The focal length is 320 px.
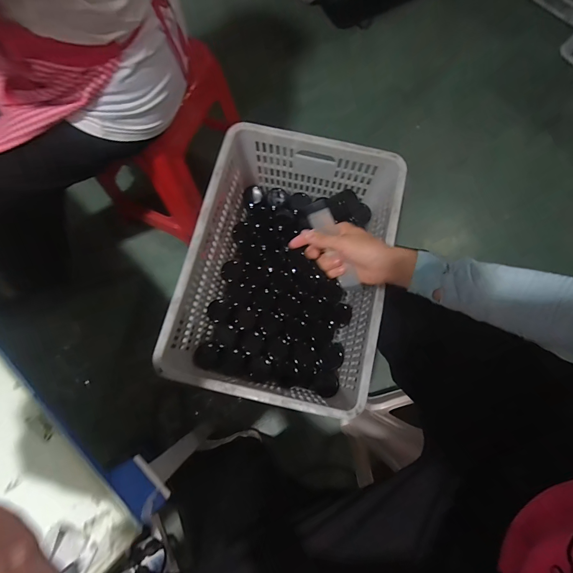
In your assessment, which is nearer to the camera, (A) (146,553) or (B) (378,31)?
(A) (146,553)

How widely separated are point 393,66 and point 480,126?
0.43 metres

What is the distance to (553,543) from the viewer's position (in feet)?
0.79

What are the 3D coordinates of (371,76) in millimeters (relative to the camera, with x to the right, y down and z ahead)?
(314, -778, 1194)

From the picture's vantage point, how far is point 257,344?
2.868 feet

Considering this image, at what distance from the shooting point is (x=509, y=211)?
52.74 inches

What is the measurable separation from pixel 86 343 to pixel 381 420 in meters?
0.74

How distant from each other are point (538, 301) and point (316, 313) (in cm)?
61.0

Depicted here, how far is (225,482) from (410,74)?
1.43 m

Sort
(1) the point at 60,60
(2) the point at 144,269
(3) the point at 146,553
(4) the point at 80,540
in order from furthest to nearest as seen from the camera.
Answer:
(2) the point at 144,269, (3) the point at 146,553, (1) the point at 60,60, (4) the point at 80,540

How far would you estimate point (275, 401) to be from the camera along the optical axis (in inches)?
24.16

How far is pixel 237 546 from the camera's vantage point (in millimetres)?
463

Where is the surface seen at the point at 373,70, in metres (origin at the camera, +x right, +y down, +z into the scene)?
(0.325, -0.806, 1.198)

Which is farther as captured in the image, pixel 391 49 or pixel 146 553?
pixel 391 49

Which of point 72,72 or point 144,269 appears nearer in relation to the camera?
point 72,72

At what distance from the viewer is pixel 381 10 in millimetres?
1138

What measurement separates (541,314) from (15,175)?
94.1 cm

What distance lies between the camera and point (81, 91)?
46.0 centimetres

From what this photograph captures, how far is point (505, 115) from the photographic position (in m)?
1.24

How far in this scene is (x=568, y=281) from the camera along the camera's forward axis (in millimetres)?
306

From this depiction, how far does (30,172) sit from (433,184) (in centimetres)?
116.4

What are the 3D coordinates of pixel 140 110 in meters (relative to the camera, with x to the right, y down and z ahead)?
(-0.240, -0.289, 0.527)

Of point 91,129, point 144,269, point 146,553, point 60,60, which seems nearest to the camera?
point 60,60
